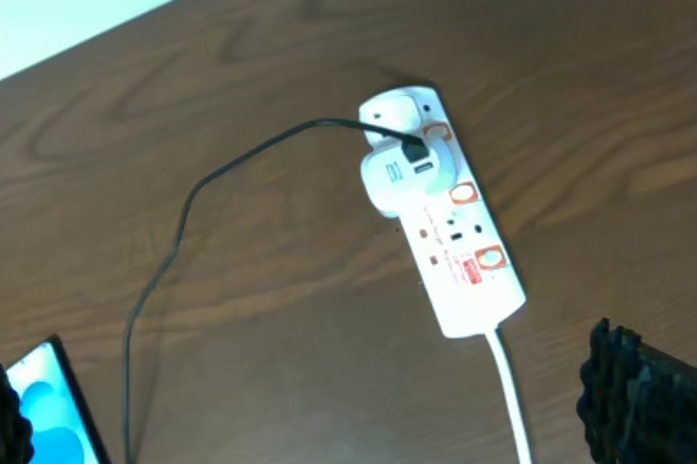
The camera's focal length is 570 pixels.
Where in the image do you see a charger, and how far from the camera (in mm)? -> x=393, y=182, 431 mm
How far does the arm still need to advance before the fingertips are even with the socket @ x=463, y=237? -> Roughly 313 mm
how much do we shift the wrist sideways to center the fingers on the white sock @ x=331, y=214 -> I can't find the white sock in this picture.
